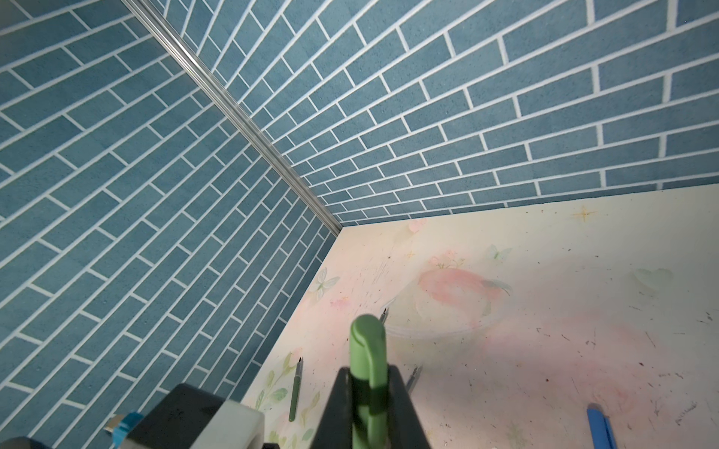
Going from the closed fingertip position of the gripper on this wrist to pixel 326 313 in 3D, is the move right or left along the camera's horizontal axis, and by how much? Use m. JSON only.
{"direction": "left", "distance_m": 0.100}

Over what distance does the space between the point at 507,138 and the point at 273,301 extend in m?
0.705

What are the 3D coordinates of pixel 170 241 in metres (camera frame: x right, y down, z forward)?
(-0.455, 0.013, 0.589)

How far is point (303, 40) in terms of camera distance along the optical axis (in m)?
0.469

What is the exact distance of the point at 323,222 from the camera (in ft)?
2.970

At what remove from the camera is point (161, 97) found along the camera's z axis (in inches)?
23.19

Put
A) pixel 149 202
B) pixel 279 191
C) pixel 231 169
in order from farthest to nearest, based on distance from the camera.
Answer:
pixel 279 191, pixel 231 169, pixel 149 202

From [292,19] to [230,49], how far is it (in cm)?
20.6

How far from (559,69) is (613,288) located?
11.27 inches

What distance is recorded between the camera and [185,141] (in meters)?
0.620

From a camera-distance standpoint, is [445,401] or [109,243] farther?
[109,243]

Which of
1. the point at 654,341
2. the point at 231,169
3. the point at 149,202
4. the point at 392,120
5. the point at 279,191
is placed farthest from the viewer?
the point at 279,191

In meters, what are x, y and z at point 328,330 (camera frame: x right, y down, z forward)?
(-0.091, 0.215, 0.611)

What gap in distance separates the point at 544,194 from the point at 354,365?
54.0 centimetres

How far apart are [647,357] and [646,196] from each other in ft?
0.792

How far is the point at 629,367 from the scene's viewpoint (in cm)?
28.9

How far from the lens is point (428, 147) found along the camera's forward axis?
52.0 centimetres

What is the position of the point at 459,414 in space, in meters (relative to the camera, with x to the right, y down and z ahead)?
(0.130, 0.234, 0.353)

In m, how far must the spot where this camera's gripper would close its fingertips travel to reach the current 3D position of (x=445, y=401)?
0.352

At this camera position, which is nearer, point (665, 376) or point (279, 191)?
point (665, 376)

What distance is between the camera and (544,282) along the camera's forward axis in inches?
15.69

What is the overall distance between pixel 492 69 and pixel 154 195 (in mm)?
709

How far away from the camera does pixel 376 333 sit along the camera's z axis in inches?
3.25

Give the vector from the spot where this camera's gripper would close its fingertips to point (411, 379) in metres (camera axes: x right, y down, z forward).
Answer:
(0.076, 0.172, 0.323)

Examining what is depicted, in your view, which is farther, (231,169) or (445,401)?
(231,169)

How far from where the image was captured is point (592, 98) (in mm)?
348

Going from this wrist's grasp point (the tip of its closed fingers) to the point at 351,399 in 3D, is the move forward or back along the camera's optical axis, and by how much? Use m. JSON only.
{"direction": "back", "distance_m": 0.017}
